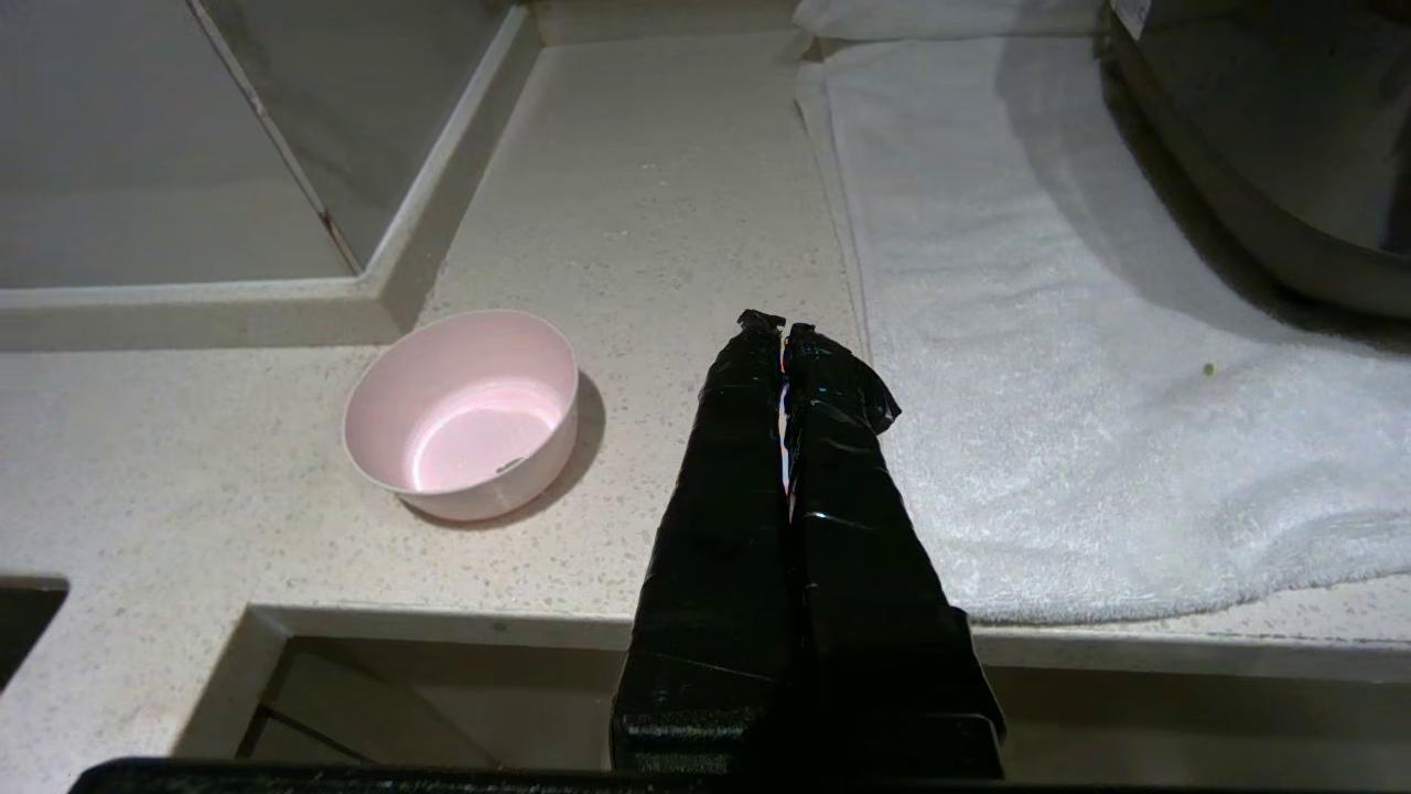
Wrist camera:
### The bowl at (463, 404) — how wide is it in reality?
122 millimetres

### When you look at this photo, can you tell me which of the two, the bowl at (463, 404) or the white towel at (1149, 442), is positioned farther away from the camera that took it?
the bowl

